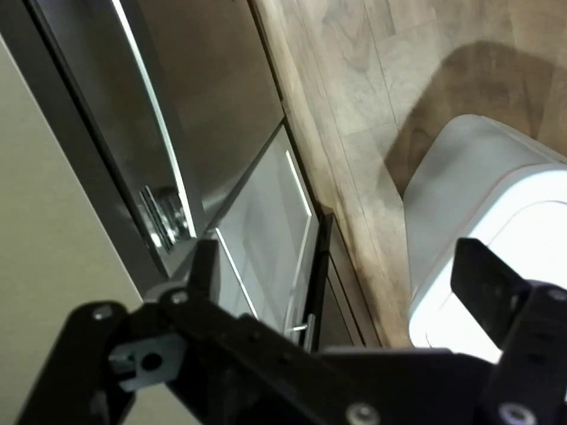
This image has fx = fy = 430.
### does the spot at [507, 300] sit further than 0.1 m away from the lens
Yes.

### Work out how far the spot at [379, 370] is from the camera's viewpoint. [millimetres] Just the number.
92

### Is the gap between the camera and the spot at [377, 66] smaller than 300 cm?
Yes.

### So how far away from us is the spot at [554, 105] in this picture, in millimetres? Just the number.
1125

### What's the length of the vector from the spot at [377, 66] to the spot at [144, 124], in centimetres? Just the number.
84.7

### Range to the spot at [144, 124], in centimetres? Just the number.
43.5

